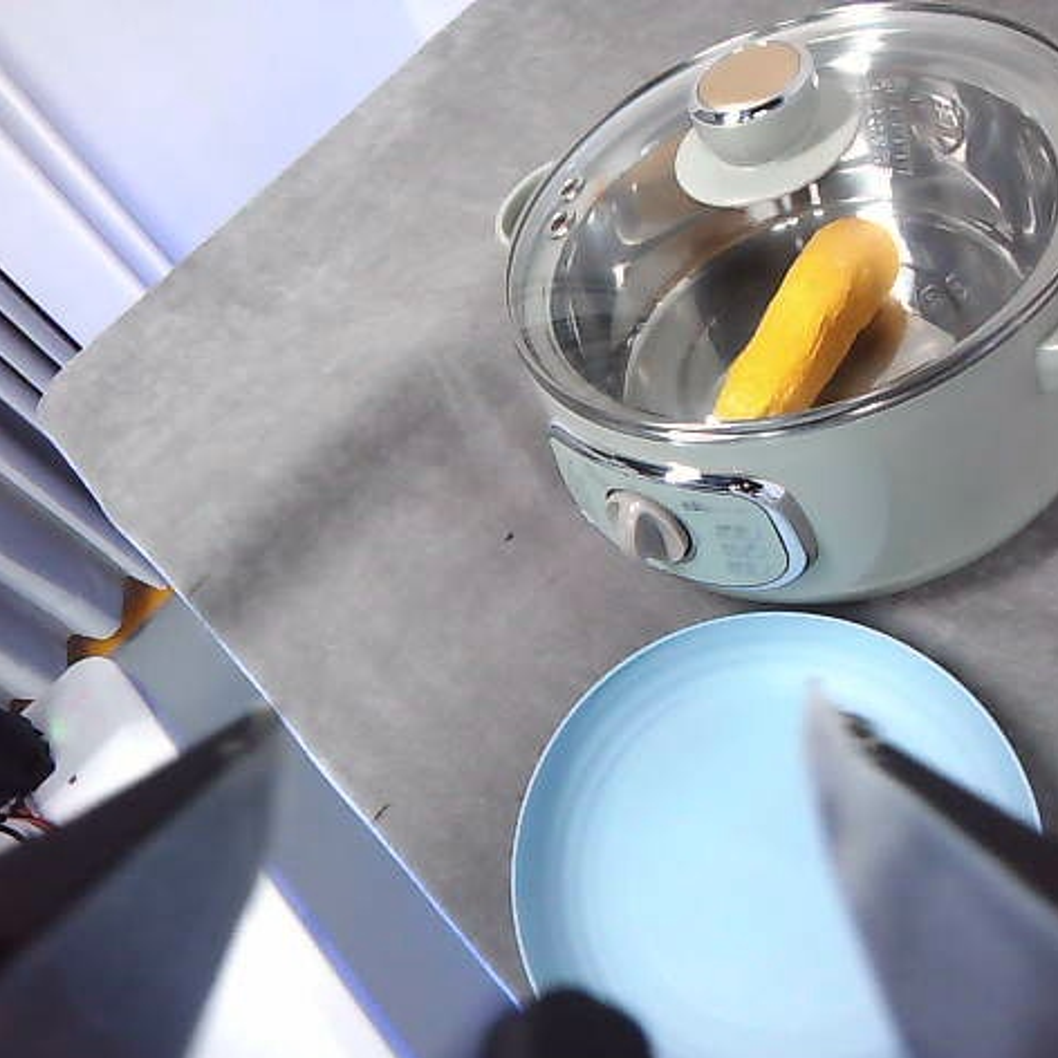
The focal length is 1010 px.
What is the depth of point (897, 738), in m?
0.40
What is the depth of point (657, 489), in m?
0.39
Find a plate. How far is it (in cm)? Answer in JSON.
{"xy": [675, 886], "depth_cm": 40.5}
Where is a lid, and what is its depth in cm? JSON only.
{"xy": [944, 124], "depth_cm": 43.8}
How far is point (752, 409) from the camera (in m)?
0.42
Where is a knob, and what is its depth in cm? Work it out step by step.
Location: (651, 532)
Endpoints: (608, 511), (688, 551)
Size in the image = √((688 - 608)² + (551 - 511)²) = 89 px
Actual size ≈ 3.6 cm
Distance = focal length × actual size / size in the image = 1010 × 3.6 / 89 = 40.9 cm
